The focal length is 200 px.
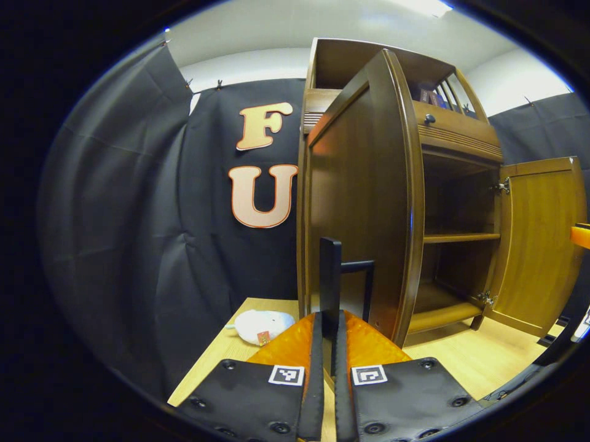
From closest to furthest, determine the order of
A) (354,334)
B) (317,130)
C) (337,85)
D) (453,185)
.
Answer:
1. (354,334)
2. (317,130)
3. (453,185)
4. (337,85)

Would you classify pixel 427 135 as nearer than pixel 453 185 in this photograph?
Yes

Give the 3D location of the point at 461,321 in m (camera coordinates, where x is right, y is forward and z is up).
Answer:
(0.584, 0.425, -0.428)

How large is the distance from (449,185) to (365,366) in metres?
0.835

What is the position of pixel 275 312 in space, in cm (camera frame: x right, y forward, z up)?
(-7.7, 58.1, -33.7)

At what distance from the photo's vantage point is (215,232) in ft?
3.185

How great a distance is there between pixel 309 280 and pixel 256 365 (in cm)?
31.7

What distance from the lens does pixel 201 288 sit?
0.865m

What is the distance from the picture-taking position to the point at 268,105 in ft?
2.955

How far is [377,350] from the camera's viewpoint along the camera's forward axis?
72mm

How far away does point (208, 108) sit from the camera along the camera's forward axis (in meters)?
0.925

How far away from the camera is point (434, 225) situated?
26.83 inches

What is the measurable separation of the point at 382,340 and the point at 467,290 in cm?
69.8

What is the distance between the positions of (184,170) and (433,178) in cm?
116.3

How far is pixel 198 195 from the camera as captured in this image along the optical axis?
0.918m

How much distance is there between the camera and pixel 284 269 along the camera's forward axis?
940 mm

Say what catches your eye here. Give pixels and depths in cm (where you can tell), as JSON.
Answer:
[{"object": "white plush toy", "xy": [262, 325], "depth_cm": 49.5}, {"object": "light wooden floor", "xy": [477, 356]}]

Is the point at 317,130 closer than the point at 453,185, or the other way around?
the point at 317,130
